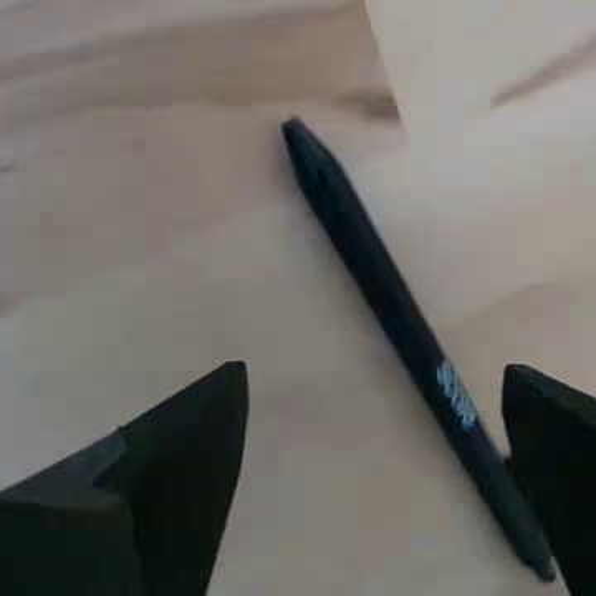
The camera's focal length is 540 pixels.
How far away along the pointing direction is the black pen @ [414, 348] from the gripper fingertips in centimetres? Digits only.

2.0

